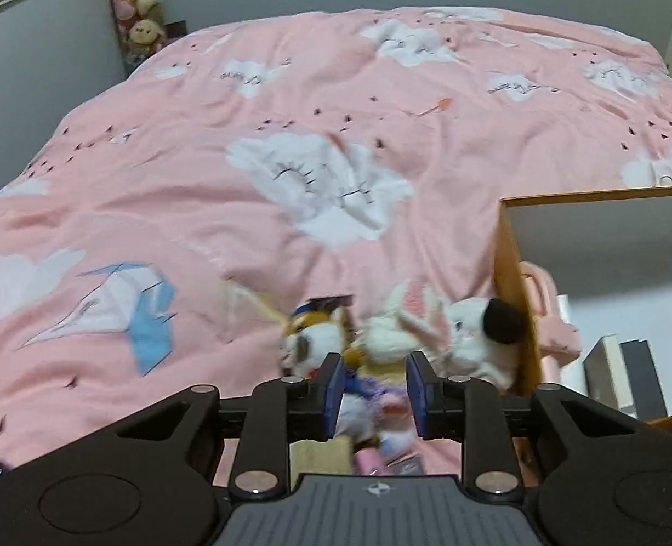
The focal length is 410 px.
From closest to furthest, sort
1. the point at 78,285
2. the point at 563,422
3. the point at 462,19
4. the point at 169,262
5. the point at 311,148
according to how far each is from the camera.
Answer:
1. the point at 563,422
2. the point at 78,285
3. the point at 169,262
4. the point at 311,148
5. the point at 462,19

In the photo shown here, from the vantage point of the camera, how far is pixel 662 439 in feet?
0.180

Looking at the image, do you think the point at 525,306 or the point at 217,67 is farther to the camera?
the point at 217,67

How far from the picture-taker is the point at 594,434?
72mm

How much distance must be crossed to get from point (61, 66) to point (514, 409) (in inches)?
79.59

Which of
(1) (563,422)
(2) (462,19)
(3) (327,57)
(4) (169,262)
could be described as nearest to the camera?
(1) (563,422)

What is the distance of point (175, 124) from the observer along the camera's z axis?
23.42 inches

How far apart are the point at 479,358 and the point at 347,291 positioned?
0.155 m

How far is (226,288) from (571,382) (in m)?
0.318

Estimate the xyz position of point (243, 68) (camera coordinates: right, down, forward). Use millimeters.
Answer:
(-193, -403, 727)

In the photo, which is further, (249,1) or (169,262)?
(249,1)

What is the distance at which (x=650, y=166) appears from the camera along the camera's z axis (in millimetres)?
449

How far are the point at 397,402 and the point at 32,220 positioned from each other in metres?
0.453

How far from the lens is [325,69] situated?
697 millimetres

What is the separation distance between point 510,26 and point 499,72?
49.9 cm

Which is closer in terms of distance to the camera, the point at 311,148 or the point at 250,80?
the point at 311,148

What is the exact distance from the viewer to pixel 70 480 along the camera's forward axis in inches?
2.04

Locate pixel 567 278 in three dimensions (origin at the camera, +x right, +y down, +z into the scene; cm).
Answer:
(25.1, 0.7, 39.5)

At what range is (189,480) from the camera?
59mm

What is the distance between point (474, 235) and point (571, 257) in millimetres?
112

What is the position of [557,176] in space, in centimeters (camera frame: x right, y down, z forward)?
(27.8, -12.3, 45.4)

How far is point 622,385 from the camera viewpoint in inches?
9.88

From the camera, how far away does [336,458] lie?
0.238 meters
